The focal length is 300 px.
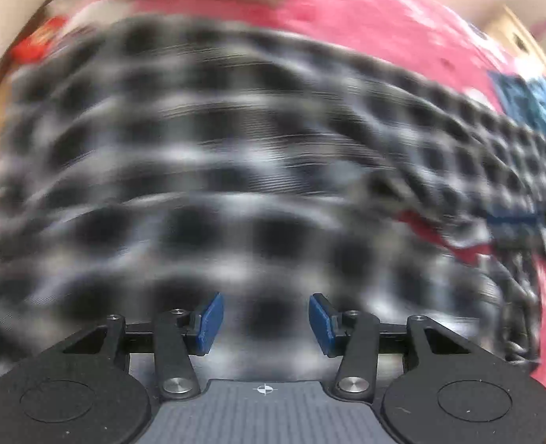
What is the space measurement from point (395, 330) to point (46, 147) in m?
0.27

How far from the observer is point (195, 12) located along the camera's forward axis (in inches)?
11.54

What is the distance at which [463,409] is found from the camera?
0.153 feet

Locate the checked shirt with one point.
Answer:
(225, 175)

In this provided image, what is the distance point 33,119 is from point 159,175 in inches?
5.57

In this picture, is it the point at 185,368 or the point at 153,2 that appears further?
the point at 153,2

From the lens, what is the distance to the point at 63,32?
0.797 feet

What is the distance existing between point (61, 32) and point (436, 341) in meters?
0.46

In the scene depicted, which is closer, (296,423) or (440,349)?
(296,423)

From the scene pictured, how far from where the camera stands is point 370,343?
7.8cm

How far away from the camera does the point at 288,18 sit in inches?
13.47

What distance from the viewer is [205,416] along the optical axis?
53 mm

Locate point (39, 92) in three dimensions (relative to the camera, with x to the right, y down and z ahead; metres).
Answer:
(-0.217, -0.123, 0.191)

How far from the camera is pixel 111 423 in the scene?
0.04m

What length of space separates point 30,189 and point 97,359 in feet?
0.61

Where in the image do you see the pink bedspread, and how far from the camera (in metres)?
(364,17), 0.412 metres

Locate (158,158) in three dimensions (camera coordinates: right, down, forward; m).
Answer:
(-0.086, -0.049, 0.209)

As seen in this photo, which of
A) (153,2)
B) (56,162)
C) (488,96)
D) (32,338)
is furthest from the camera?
(488,96)

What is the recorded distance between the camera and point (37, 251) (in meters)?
0.16
